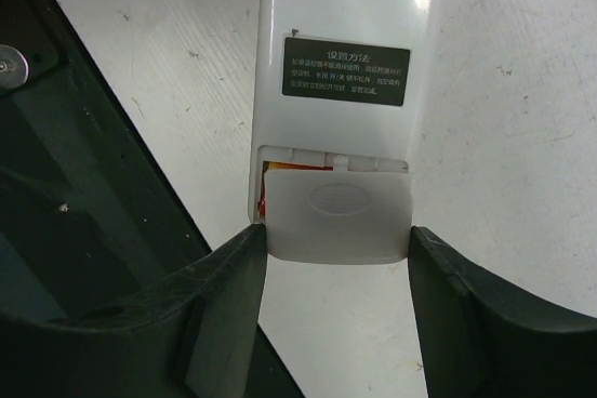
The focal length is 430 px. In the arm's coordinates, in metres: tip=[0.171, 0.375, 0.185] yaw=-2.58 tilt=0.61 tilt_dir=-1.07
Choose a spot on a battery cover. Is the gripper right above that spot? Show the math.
Battery cover: at (341, 215)
Spot straight below the gripper: (335, 231)
Gap right in the picture ≈ 0.002 m
Gap up in the picture ≈ 0.009 m
Picture right, in the arm's axes = (cos(yaw), sin(yaw)) = (cos(-2.58), sin(-2.58)) = (-0.846, -0.533)
Picture up, in the arm's axes = (-sin(yaw), cos(yaw)) = (0.533, -0.846)
Move = gap right × picture right + gap up × picture up = 0.002 × (-0.846, -0.533) + 0.009 × (0.533, -0.846) = (0.003, -0.009) m
Goal = tip + move = (0.171, 0.375) + (0.003, -0.009) = (0.174, 0.366) m
Distance to move = √(0.003² + (-0.009)²) = 0.009 m
Lined up (within 0.02 m)? 0.009 < 0.02, so yes
